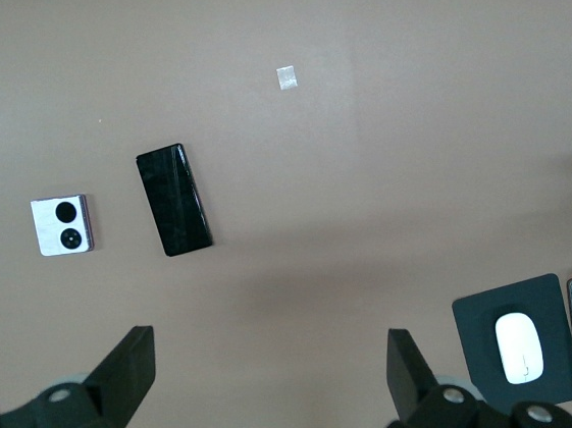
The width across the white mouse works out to six centimetres.
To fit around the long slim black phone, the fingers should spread seven centimetres.
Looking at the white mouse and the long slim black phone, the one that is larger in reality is the long slim black phone.
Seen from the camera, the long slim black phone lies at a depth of fifty-eight centimetres.
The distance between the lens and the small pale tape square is fifty-six centimetres.
